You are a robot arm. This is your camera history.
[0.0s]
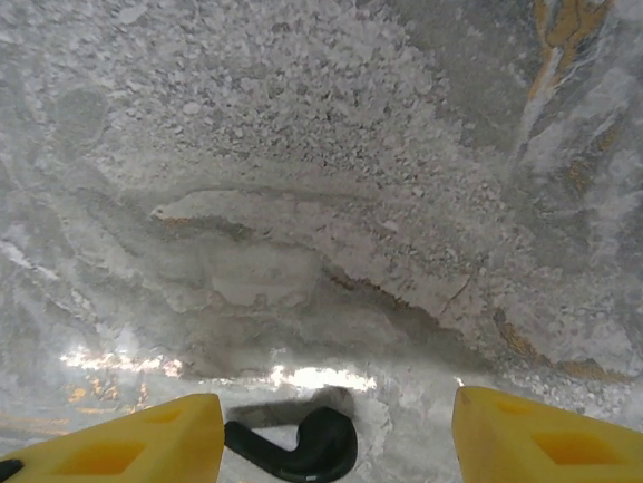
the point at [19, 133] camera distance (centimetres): 9.2
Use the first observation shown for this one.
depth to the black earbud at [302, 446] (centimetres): 10.1
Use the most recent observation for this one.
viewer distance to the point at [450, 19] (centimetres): 8.5
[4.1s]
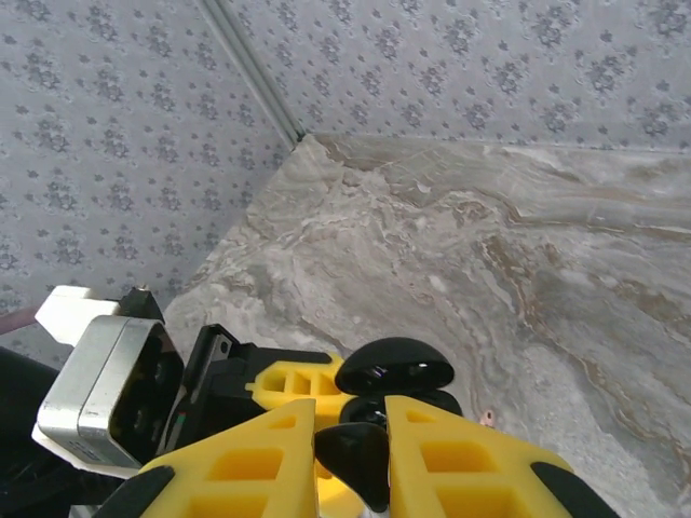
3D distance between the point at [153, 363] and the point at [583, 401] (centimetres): 39.1
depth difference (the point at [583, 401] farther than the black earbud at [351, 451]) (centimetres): 30.6
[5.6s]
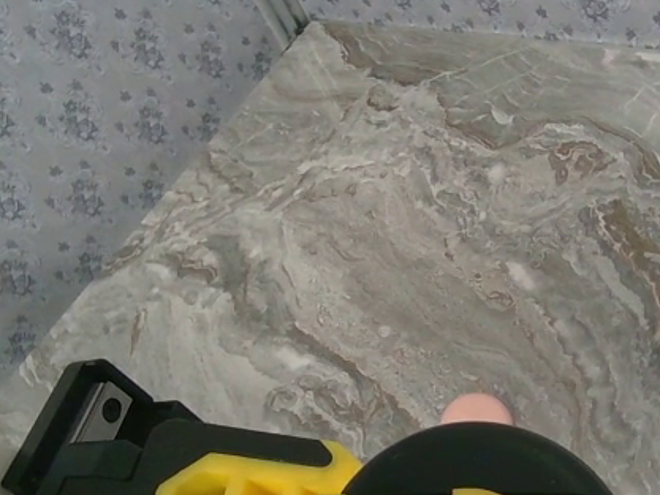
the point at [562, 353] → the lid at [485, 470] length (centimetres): 35.0
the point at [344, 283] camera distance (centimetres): 53.6
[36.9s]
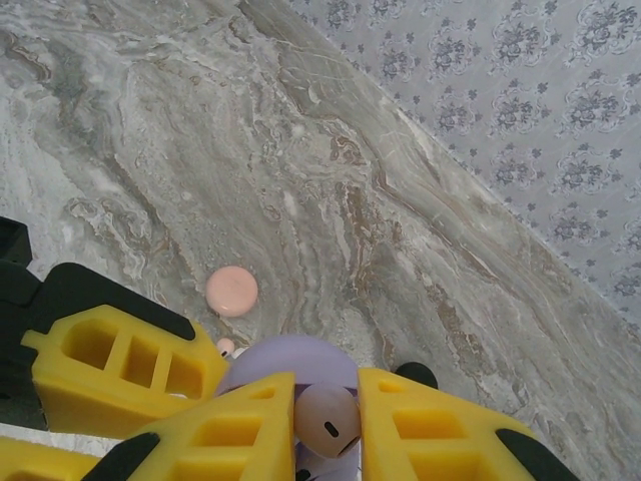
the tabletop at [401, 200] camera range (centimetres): 51.4
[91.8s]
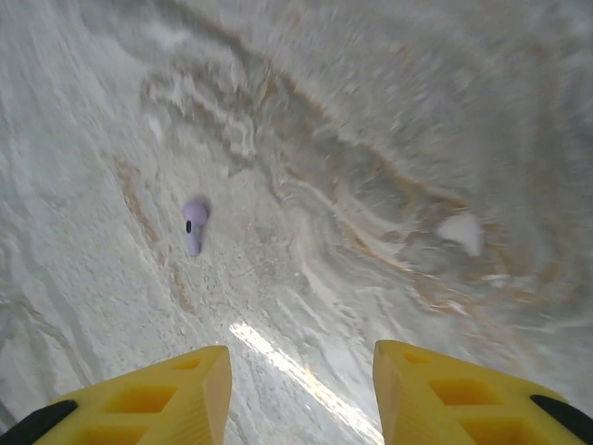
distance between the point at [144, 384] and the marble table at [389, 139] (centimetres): 16.2
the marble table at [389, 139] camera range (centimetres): 19.1
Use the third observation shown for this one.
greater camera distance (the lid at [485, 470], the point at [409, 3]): point at [409, 3]
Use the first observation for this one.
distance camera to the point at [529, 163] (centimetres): 9.1
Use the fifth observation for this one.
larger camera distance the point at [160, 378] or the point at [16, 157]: point at [16, 157]
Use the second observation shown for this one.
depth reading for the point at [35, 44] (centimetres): 57.4
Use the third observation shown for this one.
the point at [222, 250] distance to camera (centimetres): 63.1
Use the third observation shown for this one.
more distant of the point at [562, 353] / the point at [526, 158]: point at [526, 158]
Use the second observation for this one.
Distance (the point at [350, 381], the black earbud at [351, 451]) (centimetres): 8.4
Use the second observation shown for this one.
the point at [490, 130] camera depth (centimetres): 65.3
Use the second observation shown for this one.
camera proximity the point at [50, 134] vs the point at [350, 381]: point at [350, 381]
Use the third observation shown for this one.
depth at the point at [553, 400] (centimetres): 39.4
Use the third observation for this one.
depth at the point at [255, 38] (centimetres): 85.5
